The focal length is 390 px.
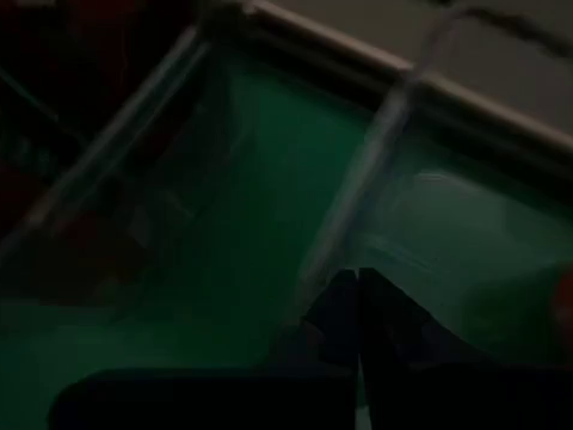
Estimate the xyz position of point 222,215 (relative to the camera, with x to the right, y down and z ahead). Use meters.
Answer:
(-0.034, 0.000, 0.213)

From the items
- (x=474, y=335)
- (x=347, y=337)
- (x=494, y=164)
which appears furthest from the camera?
(x=494, y=164)

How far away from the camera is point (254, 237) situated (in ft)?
0.69

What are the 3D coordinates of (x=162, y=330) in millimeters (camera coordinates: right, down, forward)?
(-60, 57, 193)

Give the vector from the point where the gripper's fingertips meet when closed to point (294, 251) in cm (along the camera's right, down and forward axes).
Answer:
(-1.3, 0.0, 9.9)

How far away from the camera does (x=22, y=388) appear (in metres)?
0.19

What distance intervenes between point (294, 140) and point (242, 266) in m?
0.08

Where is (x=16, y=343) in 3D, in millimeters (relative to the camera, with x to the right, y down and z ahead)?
(-131, 62, 194)

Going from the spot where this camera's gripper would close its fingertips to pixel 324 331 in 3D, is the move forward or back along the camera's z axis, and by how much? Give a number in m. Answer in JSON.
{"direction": "back", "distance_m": 0.041}

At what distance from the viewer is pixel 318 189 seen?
0.721 ft

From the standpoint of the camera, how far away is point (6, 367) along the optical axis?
19.1 cm

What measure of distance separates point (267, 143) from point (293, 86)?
42 mm

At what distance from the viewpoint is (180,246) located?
8.13 inches

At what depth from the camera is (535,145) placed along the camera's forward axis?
0.20 m

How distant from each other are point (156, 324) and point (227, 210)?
6.7 centimetres

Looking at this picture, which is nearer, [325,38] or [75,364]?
[75,364]

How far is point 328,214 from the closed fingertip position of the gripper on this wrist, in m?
0.11

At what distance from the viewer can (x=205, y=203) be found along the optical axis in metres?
0.21

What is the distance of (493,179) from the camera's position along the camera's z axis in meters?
0.21

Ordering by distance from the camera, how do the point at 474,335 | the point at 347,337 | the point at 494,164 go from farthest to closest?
the point at 494,164
the point at 474,335
the point at 347,337

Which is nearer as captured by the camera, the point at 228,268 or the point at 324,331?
the point at 324,331

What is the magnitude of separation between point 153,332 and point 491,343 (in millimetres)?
167

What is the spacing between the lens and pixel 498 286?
0.20m

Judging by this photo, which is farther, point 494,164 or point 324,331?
point 494,164

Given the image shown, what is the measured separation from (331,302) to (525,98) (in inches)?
8.61

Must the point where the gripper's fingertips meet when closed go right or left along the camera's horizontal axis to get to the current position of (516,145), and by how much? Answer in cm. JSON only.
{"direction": "right", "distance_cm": 10.9}

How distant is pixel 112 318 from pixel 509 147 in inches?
8.95
